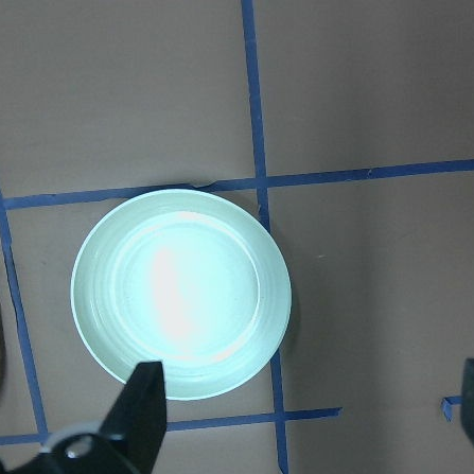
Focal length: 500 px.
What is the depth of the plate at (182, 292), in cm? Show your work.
Actual span ≈ 20.1 cm
Edge pixels: (78, 255), (286, 332)
Apparent span = √((286 - 78)² + (332 - 255)²) = 222 px
Depth = focal length × actual span / apparent span = 500 × 20.1 / 222 = 45.3 cm
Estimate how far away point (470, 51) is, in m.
0.436
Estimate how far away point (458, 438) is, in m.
0.519
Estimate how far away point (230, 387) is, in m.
0.472
